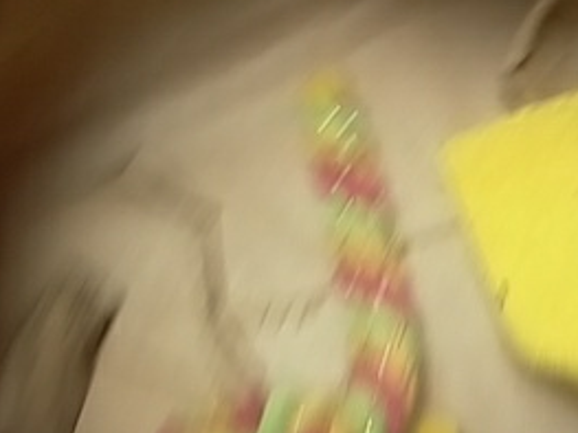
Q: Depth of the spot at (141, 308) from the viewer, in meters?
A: 0.215
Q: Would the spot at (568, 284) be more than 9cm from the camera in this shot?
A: Yes.
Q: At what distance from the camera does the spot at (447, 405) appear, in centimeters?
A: 19.0
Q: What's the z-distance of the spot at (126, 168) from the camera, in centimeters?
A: 22.6
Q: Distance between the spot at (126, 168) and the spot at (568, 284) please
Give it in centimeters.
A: 13.3
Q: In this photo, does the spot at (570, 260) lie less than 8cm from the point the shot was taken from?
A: No.
